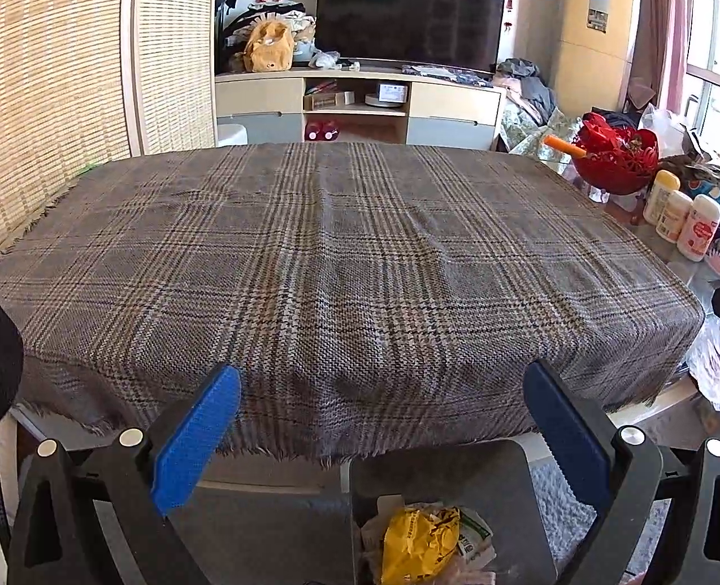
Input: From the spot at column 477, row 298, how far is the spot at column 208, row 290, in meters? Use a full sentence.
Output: The spot at column 477, row 298 and the spot at column 208, row 290 are 0.235m apart.
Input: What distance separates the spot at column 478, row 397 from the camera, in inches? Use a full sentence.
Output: In camera coordinates, the spot at column 478, row 397 has a depth of 10.7in.
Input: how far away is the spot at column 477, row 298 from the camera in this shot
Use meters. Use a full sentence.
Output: The estimated depth of the spot at column 477, row 298 from the camera is 0.293m.
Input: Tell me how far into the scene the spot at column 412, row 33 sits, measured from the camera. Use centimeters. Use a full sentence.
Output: The distance from the camera to the spot at column 412, row 33 is 151.0cm.
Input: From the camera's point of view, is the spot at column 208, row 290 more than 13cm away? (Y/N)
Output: Y
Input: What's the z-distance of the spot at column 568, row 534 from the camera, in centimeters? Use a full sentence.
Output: The estimated depth of the spot at column 568, row 534 from the camera is 40.8cm.
